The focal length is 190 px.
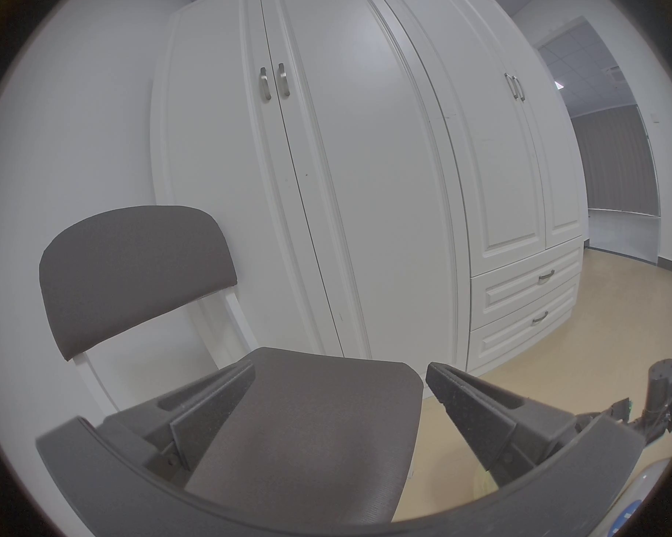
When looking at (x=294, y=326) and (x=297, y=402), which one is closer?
(x=297, y=402)

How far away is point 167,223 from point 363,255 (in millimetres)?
419

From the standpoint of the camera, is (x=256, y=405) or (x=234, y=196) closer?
(x=256, y=405)

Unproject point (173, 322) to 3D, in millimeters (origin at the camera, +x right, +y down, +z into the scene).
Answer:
(-588, 192, 546)

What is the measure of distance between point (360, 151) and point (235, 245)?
35.9 cm

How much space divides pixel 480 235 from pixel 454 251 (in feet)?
0.323

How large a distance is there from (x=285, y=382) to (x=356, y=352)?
0.262 m

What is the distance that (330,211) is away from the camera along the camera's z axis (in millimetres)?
415

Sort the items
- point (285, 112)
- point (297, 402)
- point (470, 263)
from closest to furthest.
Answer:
point (297, 402) < point (285, 112) < point (470, 263)

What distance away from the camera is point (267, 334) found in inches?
18.64

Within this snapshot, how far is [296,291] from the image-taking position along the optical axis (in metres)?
0.451

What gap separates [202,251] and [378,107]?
1.668 feet

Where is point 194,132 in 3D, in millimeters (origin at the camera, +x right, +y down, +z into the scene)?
(-360, -343, 350)

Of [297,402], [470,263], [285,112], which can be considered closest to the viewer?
[297,402]

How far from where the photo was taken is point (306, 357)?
34.1 centimetres

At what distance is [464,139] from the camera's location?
0.382 m

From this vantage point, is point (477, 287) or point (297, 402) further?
point (477, 287)

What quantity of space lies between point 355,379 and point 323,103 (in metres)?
0.559

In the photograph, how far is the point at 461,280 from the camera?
1.530 ft

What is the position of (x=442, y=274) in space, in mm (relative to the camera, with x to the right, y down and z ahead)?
(279, 16, 460)

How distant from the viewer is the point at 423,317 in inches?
19.08

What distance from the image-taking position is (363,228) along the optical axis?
426 mm

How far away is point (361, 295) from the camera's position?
461 mm
